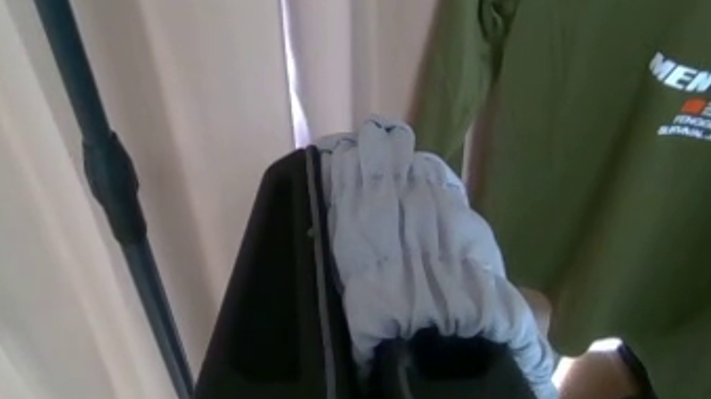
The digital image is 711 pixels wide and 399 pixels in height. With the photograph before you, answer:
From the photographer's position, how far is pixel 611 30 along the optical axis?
1.885ft

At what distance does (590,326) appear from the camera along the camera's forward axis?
80.1cm

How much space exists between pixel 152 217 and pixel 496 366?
30.01 inches

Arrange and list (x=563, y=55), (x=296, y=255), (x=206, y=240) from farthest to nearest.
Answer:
1. (x=206, y=240)
2. (x=563, y=55)
3. (x=296, y=255)

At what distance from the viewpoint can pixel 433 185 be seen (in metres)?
0.107

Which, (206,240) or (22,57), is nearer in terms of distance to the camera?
(22,57)

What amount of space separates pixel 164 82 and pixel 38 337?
440 millimetres

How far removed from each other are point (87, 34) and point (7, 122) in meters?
0.153

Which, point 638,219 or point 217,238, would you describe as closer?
point 638,219

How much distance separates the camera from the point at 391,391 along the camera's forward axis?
0.080 metres

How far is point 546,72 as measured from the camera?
2.075 feet

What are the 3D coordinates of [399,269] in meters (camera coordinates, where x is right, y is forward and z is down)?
(0.005, 0.091, 0.009)

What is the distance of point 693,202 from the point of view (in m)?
0.641

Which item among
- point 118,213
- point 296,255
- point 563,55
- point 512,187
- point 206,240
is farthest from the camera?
point 206,240

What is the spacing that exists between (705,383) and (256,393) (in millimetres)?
798

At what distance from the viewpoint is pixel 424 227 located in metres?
0.098

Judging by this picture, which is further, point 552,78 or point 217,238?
point 217,238

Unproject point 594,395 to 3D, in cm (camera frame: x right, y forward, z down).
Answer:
(40.6, 123.5, 33.9)

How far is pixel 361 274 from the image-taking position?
0.302ft

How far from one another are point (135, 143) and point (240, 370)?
679 mm

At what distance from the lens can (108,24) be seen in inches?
24.14

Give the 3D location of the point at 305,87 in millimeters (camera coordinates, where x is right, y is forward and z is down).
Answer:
(-51, 657, -107)

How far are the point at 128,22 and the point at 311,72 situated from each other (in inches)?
6.99
